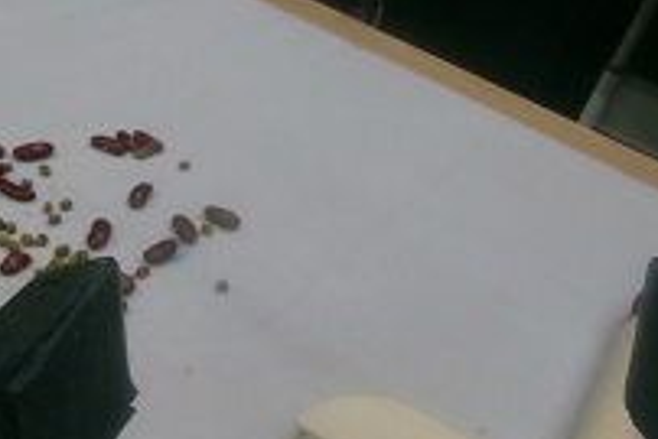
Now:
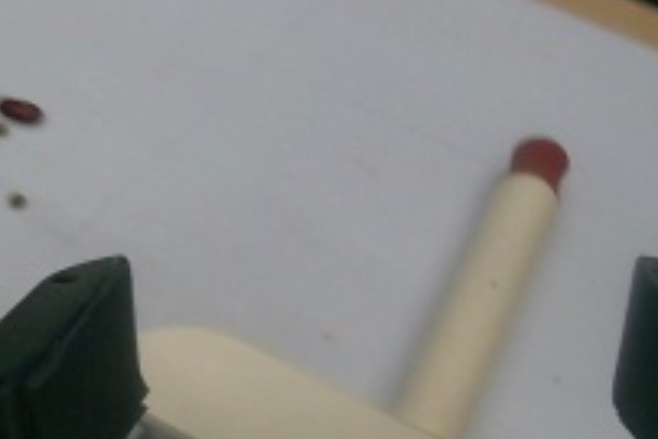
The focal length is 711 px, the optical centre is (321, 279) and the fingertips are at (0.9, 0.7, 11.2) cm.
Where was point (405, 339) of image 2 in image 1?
out of view
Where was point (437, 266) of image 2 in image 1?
[573, 386]
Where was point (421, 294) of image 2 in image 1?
[562, 407]
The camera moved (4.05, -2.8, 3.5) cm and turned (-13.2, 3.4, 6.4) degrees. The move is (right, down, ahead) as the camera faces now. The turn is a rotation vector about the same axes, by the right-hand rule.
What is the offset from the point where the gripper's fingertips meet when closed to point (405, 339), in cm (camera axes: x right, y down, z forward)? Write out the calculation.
In image 1: out of view, so can't triangulate
Depth by eye ≈ 22.2 cm
Right of the camera = (x - centre x) * depth / focal length = (405 - 321) * 22.2 / 711 = 2.6 cm
Down from the camera = (y - centre y) * depth / focal length = (339 - 279) * 22.2 / 711 = 1.9 cm
From the fingertips = (right, down, depth) - fingertips = (2.6, 1.9, 22.2) - (0.9, 0.7, 11.2) = (1.7, 1.2, 11.0) cm
Between the fingers? no
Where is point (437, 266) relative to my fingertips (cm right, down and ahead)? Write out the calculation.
In image 1: (573, 386)
Lens distortion: small
Without the rotation = (573, 386) rotated by (13.2, -3.4, -6.4) degrees = (527, 195)
Parallax in x = 527 - 437 = 90 px
Pixels from centre = 527 - 321 = 206 px
Depth = (focal length * move right - pixels from centre * move ahead) / parallax = (711 * 4.05 - 206 * 3.5) / 90 = (2879.55 - 721) / 90 = 2158.55 / 90 = 24.0 cm
Right of the camera = (x - centre x) * depth / focal length = (437 - 321) * 24.0 / 711 = 3.9 cm
Down from the camera = (y - centre y) * depth / focal length = (266 - 279) * 24.0 / 711 = -0.4 cm
From the fingertips = (right, down, depth) - fingertips = (3.9, -0.4, 24.0) - (0.9, 0.7, 11.2) = (3.0, -1.1, 12.8) cm
Between the fingers? no
